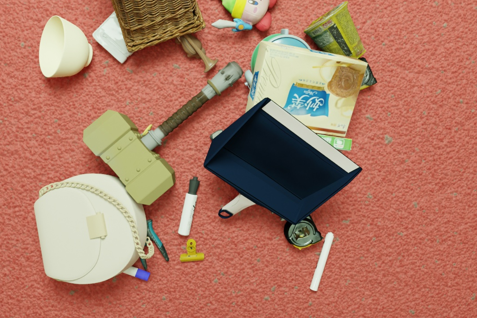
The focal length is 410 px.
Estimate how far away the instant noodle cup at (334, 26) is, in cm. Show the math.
Opposite edges: (328, 11), (359, 58)
Real size ≈ 11.5 cm
Size in pixels = √((359 − 328)² + (58 − 11)²) = 56 px
Distance = focal length × real size / size in pixels = 410 × 11.5 / 56 = 84.2 cm
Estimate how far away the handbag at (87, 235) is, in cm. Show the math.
Opposite edges: (37, 229), (147, 229)
Real size ≈ 22.2 cm
Size in pixels = 147 − 37 = 110 px
Distance = focal length × real size / size in pixels = 410 × 22.2 / 110 = 82.7 cm
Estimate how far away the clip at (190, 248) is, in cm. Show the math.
Opposite edges: (179, 256), (204, 256)
Real size ≈ 5.3 cm
Size in pixels = 204 − 179 = 25 px
Distance = focal length × real size / size in pixels = 410 × 5.3 / 25 = 86.9 cm
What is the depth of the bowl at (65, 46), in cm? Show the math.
Opposite edges: (57, 15), (57, 77)
Real size ≈ 12.3 cm
Size in pixels = 77 − 15 = 62 px
Distance = focal length × real size / size in pixels = 410 × 12.3 / 62 = 81.3 cm
